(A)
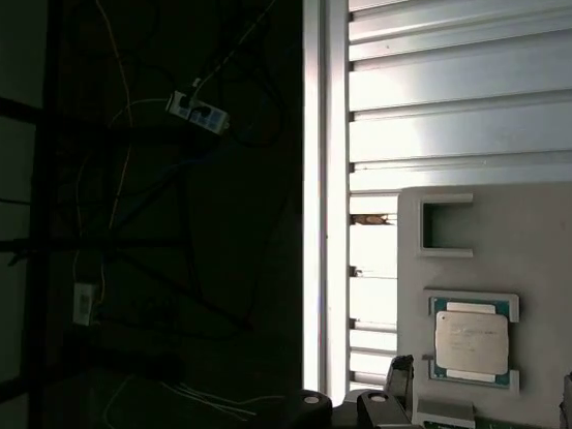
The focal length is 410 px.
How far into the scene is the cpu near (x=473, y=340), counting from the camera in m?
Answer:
Judging by eye, the cpu near (x=473, y=340) is 0.25 meters from the camera.
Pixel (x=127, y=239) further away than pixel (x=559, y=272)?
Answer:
yes
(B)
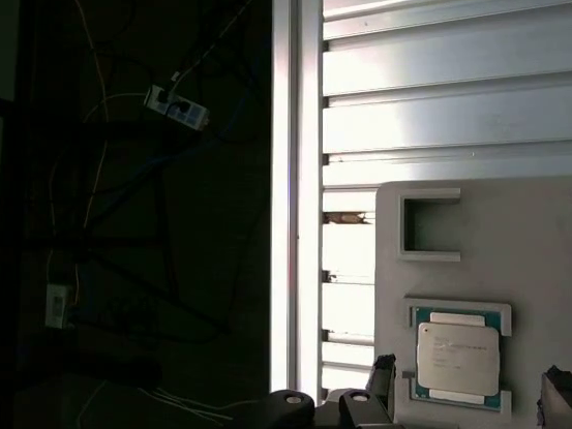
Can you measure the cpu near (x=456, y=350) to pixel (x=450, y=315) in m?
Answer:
The actual distance between the cpu near (x=456, y=350) and pixel (x=450, y=315) is close to 0.02 meters.
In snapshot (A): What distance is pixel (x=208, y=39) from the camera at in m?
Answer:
The picture puts pixel (x=208, y=39) at a depth of 1.22 meters.
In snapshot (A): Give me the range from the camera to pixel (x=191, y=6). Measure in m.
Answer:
Seen from the camera, pixel (x=191, y=6) lies at a depth of 1.24 meters.
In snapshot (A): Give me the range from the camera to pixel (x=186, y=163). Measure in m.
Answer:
The depth of pixel (x=186, y=163) is 1.23 meters.
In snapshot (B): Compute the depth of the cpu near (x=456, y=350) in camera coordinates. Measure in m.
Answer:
The camera sees the cpu near (x=456, y=350) at a depth of 0.22 meters.
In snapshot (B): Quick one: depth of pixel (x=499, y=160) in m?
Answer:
The distance from the camera to pixel (x=499, y=160) is 0.23 meters.
